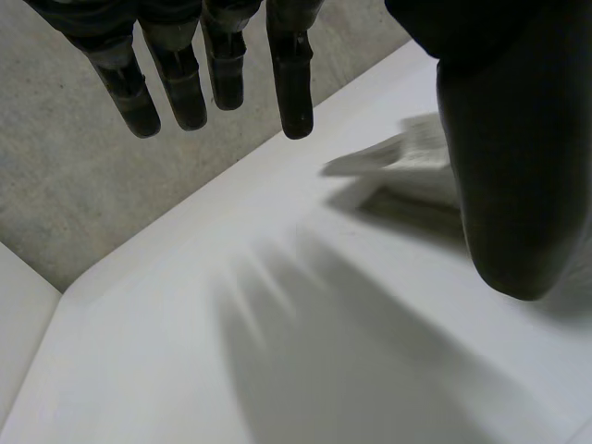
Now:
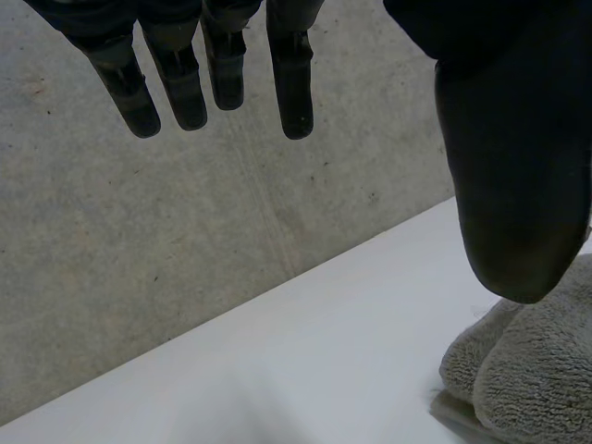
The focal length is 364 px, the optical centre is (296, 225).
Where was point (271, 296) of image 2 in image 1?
[328, 103]
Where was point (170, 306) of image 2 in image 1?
[231, 127]
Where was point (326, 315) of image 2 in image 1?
[395, 93]
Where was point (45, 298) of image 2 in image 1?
[115, 131]
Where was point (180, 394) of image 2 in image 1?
[270, 183]
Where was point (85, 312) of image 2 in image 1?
[155, 141]
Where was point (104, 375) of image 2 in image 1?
[187, 198]
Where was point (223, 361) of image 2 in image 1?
[301, 153]
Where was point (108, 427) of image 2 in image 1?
[212, 219]
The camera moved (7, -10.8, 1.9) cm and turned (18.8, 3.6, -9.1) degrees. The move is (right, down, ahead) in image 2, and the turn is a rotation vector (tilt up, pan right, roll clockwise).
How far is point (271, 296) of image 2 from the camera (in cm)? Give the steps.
In image 1: (328, 103)
Lens distortion: small
Without the rotation = (328, 103) rotated by (-18.8, -3.6, 9.1) degrees = (313, 231)
Disparity in y = 231 − 296 = -65 px
Pixels from centre = 231 − 225 = 6 px
Depth = (focal length × move down − pixels from centre × move ahead) / disparity = (364 × (-10.8) − 6 × 1.9) / (-65) = (-3931.2 − 11.4) / (-65) = -3942.6 / (-65) = 60.7 cm
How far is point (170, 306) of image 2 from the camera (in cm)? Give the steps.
In image 1: (231, 127)
Lens distortion: small
Without the rotation = (231, 127) rotated by (-18.8, -3.6, 9.1) degrees = (216, 237)
Disparity in y = 237 − 306 = -69 px
Pixels from centre = 237 − 225 = 12 px
Depth = (focal length × move down − pixels from centre × move ahead) / disparity = (364 × (-10.8) − 12 × 1.9) / (-69) = (-3931.2 − 22.8) / (-69) = -3954 / (-69) = 57.3 cm
